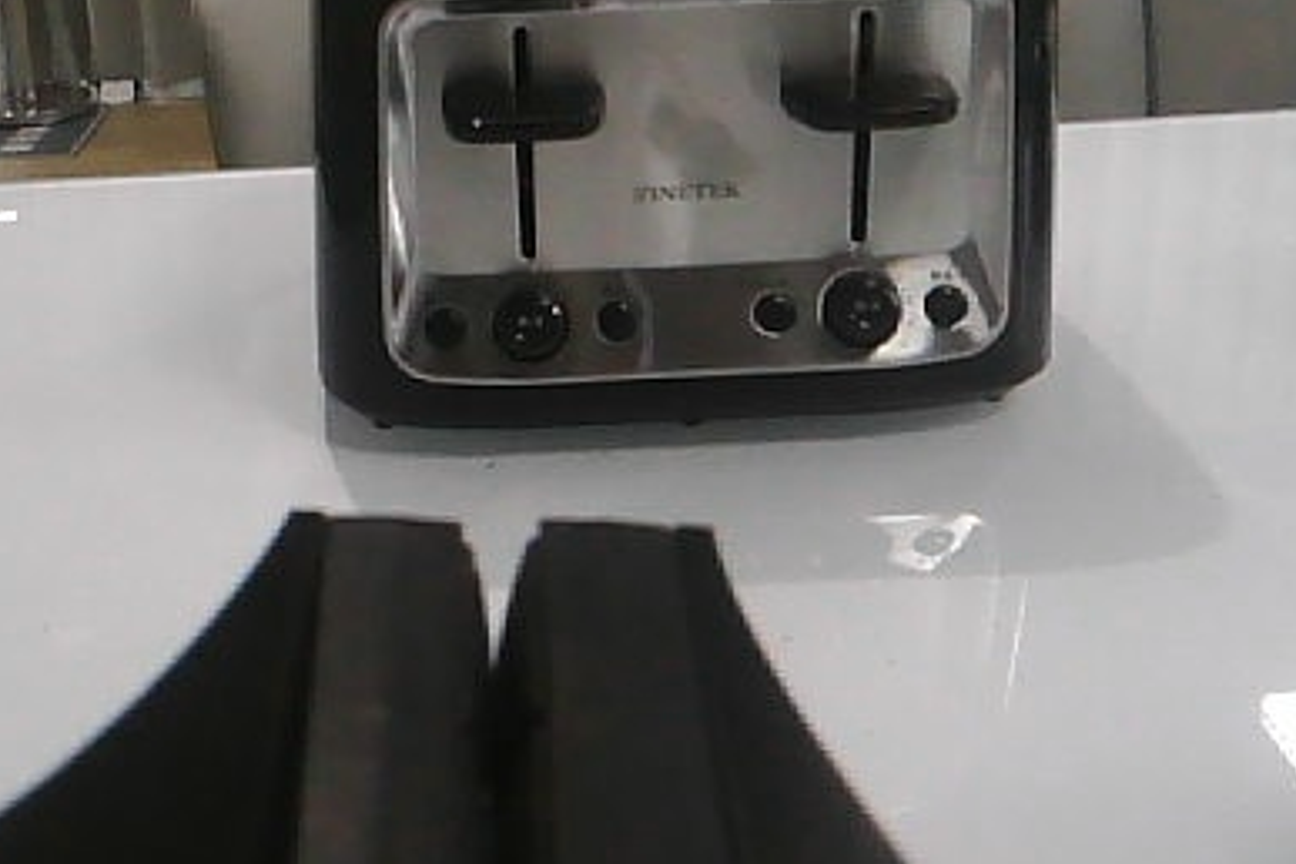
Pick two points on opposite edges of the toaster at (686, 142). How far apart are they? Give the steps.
Actual size ≈ 25.5 cm
Edge pixels: (316, 142), (1053, 142)
Size in the image = 1053 - 316 = 737 px
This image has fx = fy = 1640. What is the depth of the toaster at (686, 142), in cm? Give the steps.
Distance from the camera = focal length * actual size / size in the image = 1640 * 25.5 / 737 = 56.7 cm
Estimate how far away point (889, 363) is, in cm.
57.7
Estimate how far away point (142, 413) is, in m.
0.63
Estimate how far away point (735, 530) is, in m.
0.53
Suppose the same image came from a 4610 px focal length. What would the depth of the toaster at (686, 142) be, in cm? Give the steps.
Distance from the camera = focal length * actual size / size in the image = 4610 * 25.5 / 737 = 159.5 cm
